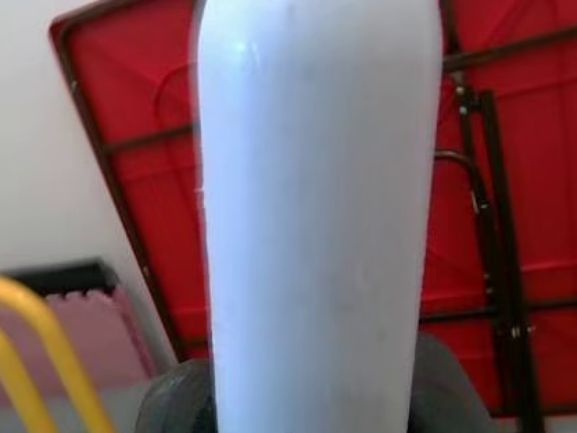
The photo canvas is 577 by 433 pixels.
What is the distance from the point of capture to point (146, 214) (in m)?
0.972

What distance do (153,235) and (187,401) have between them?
0.945 meters

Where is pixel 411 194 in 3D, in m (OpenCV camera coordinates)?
(0.013, -0.002, 0.063)

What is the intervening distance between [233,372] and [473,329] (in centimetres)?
93.7

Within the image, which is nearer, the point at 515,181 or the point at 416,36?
the point at 416,36

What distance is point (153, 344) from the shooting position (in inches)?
45.03

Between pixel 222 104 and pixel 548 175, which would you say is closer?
pixel 222 104

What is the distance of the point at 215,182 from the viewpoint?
0.062 meters

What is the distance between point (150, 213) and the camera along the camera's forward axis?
3.179ft

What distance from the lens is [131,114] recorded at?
906mm

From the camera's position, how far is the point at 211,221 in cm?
6.3

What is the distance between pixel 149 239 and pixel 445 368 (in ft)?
3.123

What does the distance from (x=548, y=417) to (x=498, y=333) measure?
0.204 m

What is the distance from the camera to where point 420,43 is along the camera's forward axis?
0.063 m

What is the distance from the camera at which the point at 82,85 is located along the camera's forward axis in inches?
35.38

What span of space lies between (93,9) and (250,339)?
2.966 ft

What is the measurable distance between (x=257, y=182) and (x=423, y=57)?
0.076 ft

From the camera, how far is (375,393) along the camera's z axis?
0.205ft

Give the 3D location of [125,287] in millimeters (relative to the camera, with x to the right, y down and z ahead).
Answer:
(-330, 145, 1106)

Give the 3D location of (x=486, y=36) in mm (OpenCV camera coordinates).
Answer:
(262, -239, 777)

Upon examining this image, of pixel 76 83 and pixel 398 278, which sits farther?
pixel 76 83
